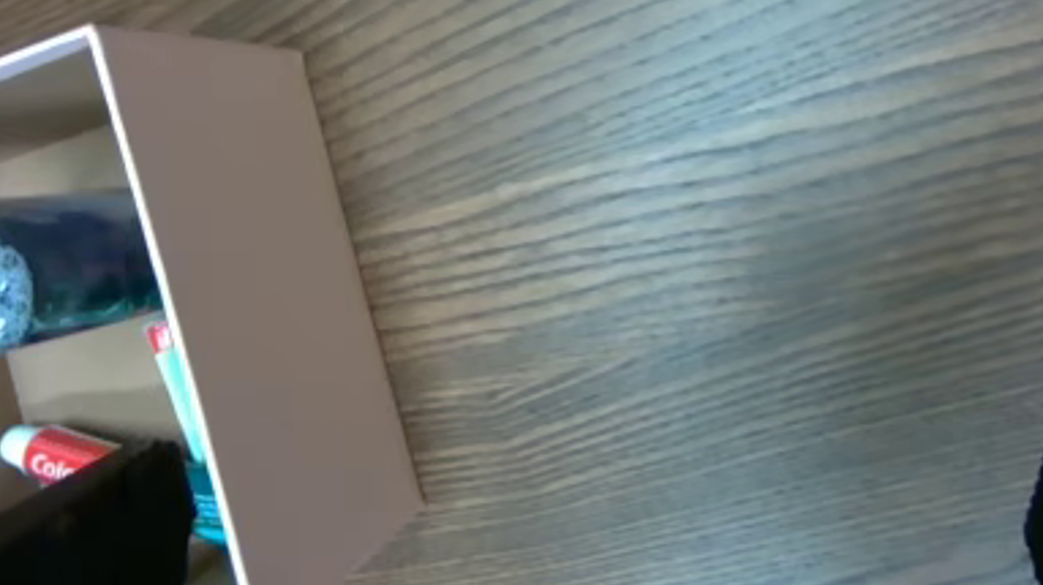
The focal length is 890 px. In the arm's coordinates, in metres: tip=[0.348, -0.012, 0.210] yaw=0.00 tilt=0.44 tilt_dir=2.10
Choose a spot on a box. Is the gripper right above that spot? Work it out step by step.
Box: at (159, 115)
Spot straight below the gripper: (745, 238)
Error right in the image ≈ -0.169 m
Error up in the image ≈ 0.041 m
Image right, in the arm's axes = (cos(yaw), sin(yaw)) = (cos(0.00), sin(0.00)) = (1.000, 0.000)
Image up, in the arm's axes = (-sin(yaw), cos(yaw)) = (0.000, 1.000)
Move = error right * image right + error up * image up = -0.169 * (1.000, 0.000) + 0.041 * (0.000, 1.000) = (-0.169, 0.041) m
Target = tip + move = (0.348, -0.012) + (-0.169, 0.041) = (0.179, 0.029) m
Distance to move = sqrt((-0.169)^2 + 0.041^2) = 0.174 m
Lined up (within 0.02 m)? 0.174 >= 0.02, so no
